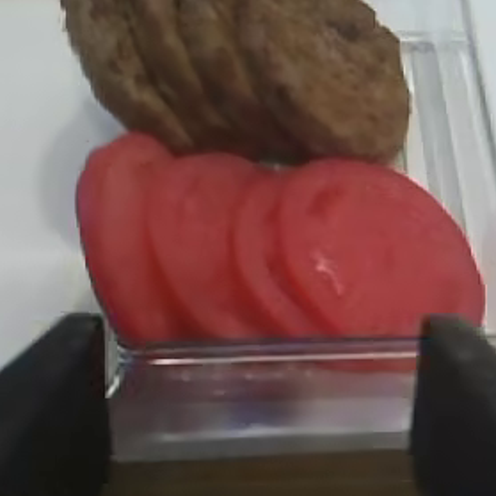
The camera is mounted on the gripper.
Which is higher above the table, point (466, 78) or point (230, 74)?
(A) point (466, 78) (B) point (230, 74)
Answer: B
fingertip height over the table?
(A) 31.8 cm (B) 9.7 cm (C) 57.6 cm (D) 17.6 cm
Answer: D
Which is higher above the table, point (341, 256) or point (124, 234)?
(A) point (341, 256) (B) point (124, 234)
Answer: B
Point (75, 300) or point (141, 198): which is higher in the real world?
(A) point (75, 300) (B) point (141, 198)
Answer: B
